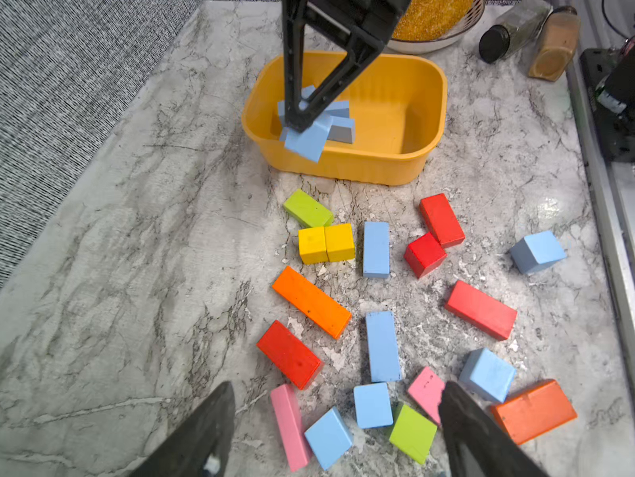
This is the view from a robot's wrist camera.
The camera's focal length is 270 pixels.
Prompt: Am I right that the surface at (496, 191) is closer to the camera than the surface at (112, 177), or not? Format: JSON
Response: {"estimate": true}

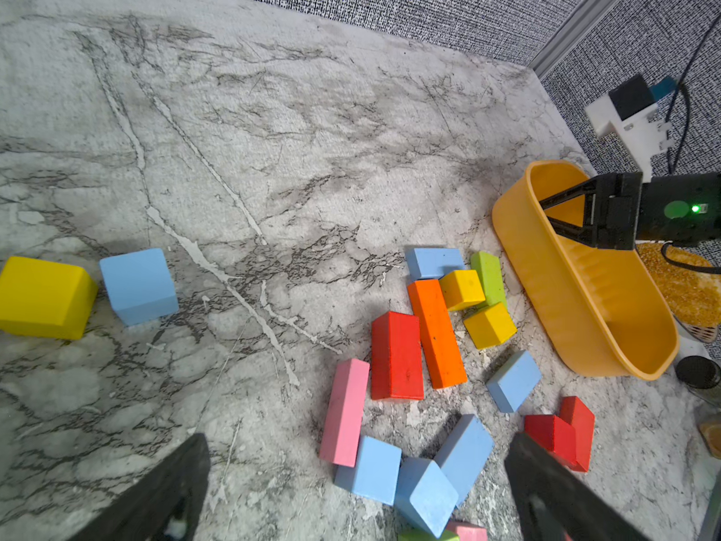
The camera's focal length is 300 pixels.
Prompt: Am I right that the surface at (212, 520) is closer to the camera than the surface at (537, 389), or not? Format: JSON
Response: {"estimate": true}

